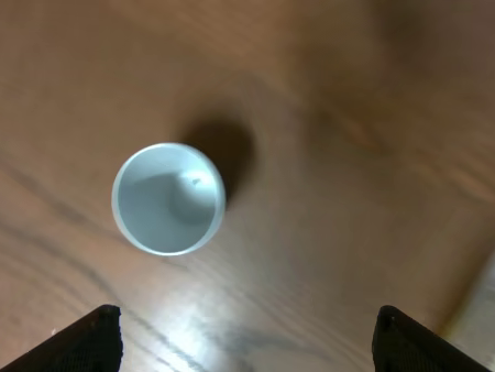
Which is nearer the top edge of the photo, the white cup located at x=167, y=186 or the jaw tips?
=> the white cup located at x=167, y=186
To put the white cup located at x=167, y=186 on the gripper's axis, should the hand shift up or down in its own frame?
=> down
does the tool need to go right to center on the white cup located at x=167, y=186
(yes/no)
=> no
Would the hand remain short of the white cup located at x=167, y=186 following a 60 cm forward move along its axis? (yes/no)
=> no
